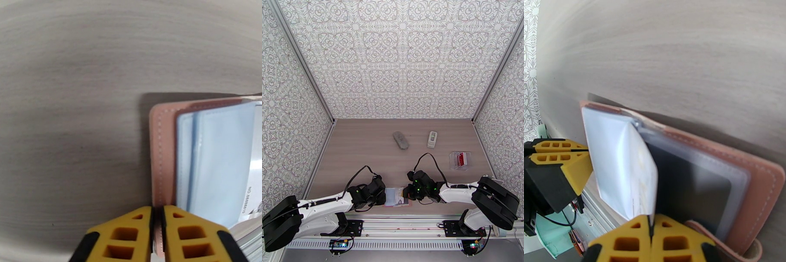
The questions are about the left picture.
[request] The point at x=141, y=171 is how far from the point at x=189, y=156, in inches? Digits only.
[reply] 0.9
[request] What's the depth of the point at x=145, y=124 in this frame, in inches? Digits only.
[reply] 3.2
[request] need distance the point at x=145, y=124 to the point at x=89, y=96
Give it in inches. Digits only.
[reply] 1.1
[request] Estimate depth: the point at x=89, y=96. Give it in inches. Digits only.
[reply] 2.9
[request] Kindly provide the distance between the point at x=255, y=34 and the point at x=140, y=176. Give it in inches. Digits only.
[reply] 4.7
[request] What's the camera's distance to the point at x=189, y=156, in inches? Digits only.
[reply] 3.2
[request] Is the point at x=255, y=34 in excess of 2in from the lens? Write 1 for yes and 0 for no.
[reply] 1
